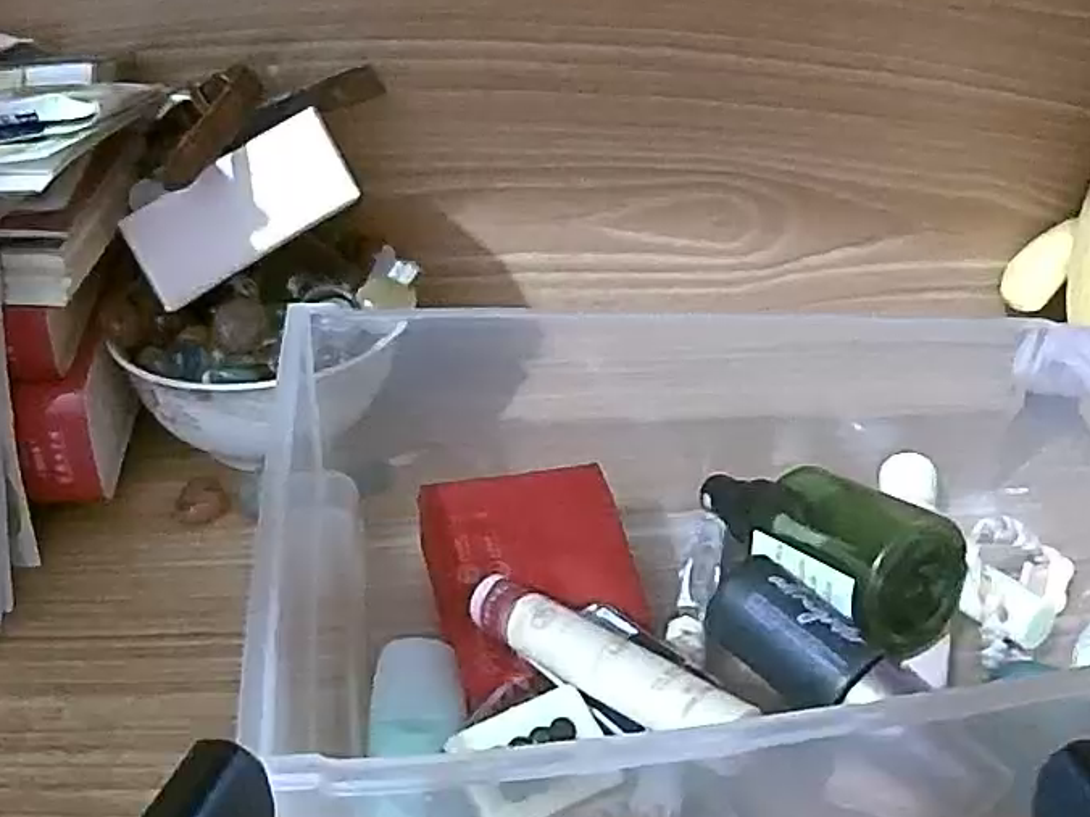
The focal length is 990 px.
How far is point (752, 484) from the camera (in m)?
0.308
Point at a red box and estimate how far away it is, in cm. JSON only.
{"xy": [552, 530], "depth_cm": 27.8}
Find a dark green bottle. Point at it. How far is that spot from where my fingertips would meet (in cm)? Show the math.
Where the fingertips would meet: at (651, 737), depth ~ 13.1 cm
Dark green bottle: at (892, 559), depth ~ 25.1 cm
Ahead = object depth - fingertip depth = 25.1 - 13.1 = 12.0 cm
Right of the fingertips ~ 6.2 cm
Down from the fingertips ~ -1.4 cm
Distance = sqrt(ahead**2 + right**2 + down**2) = sqrt(12.0**2 + 6.2**2 + (-1.4)**2) = 13.6 cm
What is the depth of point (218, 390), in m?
0.274
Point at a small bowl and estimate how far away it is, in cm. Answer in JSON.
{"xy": [220, 421], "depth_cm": 28.7}
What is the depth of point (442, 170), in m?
0.362
